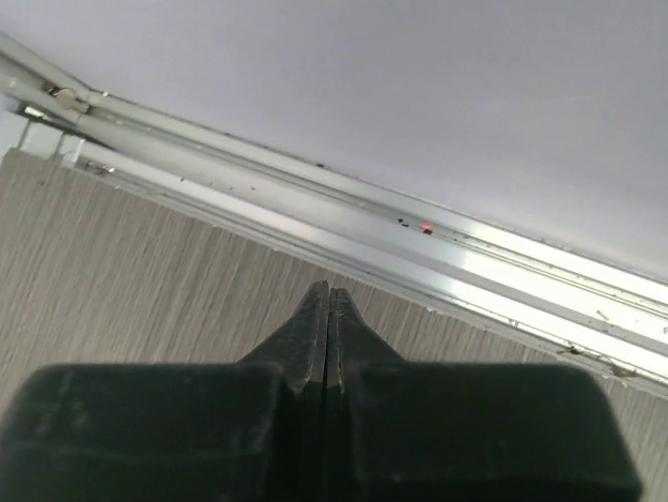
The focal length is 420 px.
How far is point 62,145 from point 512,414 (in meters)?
0.314

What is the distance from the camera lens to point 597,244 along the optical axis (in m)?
0.227

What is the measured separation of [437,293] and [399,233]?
0.170 ft

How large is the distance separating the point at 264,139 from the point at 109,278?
125mm

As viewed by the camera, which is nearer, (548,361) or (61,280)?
(548,361)

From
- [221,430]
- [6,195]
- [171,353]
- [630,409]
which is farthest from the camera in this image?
[6,195]

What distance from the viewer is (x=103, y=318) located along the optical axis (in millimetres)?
237

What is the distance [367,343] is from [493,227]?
0.186 m

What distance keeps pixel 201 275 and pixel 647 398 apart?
224 mm

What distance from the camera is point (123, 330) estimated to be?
9.20 inches

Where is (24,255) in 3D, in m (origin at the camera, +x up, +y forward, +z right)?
(-0.003, 0.252, -0.188)

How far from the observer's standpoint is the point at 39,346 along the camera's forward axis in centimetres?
24.2

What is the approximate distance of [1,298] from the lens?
25.1cm

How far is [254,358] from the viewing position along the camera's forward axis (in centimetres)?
8.4

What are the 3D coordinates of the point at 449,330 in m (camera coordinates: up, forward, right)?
(-0.038, 0.203, 0.056)

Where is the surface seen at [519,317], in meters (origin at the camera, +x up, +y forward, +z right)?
(-0.035, 0.218, 0.097)

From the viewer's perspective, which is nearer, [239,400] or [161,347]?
[239,400]

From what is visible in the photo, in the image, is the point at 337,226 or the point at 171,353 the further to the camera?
the point at 337,226

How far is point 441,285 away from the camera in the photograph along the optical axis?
22.6 cm

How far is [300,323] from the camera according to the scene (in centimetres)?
10.6

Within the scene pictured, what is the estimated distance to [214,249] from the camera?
23.0 cm

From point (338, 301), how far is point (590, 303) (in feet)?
0.608

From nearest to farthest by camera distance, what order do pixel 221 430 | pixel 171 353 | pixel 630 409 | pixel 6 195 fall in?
pixel 221 430 < pixel 630 409 < pixel 171 353 < pixel 6 195
